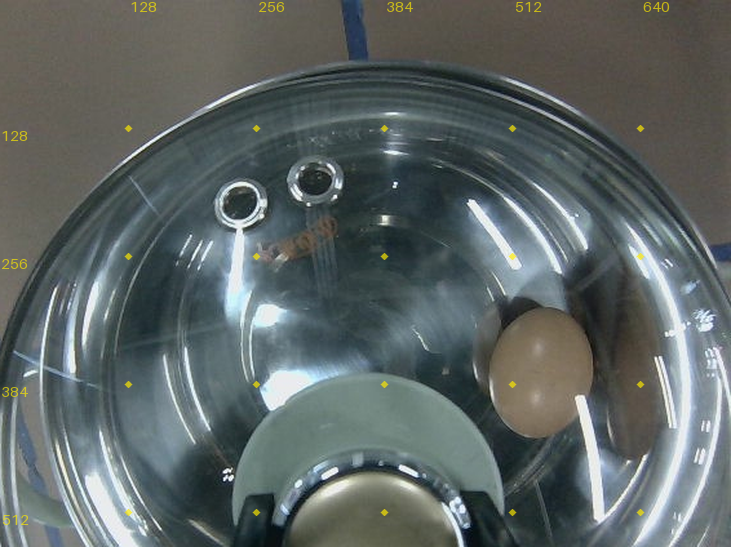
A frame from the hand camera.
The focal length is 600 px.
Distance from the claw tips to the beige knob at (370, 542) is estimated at 28 millimetres.
